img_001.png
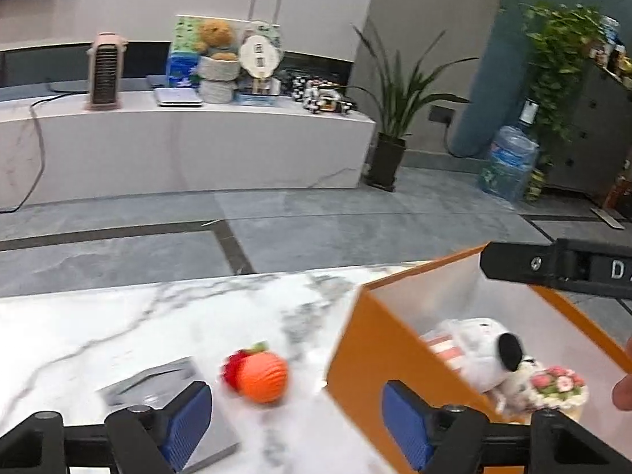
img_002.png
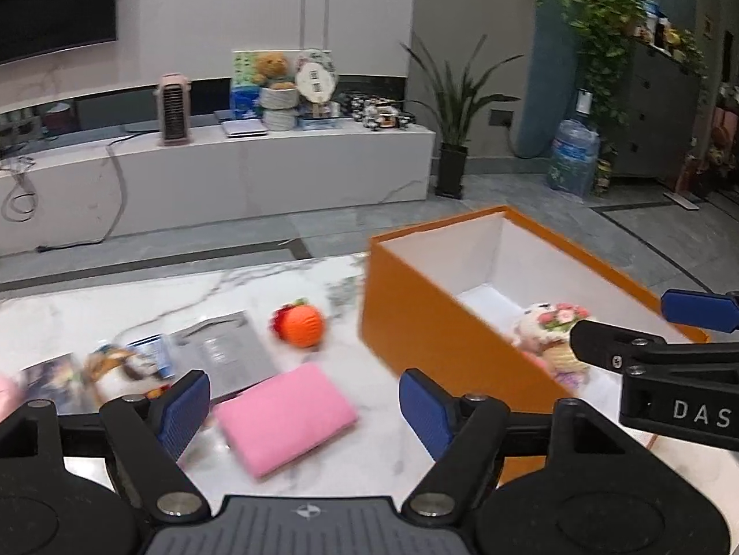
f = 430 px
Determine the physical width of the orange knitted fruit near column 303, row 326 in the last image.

Roughly 2.2 in.

